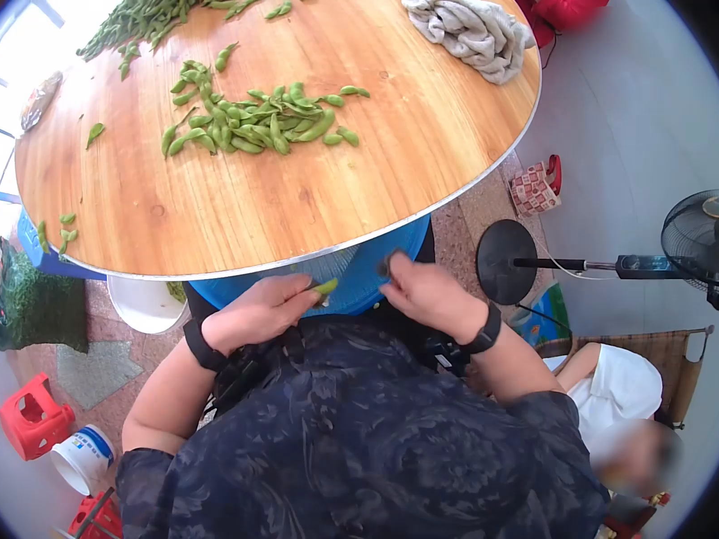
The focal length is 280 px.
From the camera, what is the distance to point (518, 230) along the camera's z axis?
116.1 cm

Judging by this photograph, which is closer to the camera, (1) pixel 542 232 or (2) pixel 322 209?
(2) pixel 322 209

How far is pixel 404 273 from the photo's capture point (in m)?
0.33

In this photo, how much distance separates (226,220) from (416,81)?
27.3 centimetres

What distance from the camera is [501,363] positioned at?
11.41 inches

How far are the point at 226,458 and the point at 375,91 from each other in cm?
38.3

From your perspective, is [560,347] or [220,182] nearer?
[220,182]

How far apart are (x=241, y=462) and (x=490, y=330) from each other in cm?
29.5

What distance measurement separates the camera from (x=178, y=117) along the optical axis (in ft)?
0.74

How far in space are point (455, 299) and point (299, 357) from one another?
0.627 feet

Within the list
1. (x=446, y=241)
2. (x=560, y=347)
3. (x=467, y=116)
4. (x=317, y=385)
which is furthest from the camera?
(x=446, y=241)

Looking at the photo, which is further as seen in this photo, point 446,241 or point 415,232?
point 446,241

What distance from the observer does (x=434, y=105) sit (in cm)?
28.0

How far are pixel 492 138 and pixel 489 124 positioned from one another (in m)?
0.02

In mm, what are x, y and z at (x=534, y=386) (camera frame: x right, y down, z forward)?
(218, 142, 268)

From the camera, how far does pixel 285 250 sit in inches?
10.08

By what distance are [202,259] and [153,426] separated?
205 millimetres

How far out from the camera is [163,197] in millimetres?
230

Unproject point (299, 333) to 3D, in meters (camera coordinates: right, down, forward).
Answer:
(-0.073, 0.079, 0.327)

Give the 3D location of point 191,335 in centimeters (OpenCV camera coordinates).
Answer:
(-17.9, 7.0, 24.8)

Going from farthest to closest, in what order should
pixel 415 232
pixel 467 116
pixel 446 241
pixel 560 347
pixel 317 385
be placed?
pixel 446 241
pixel 560 347
pixel 415 232
pixel 467 116
pixel 317 385

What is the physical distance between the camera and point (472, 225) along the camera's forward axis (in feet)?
3.64

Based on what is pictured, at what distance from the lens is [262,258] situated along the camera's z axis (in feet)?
0.83
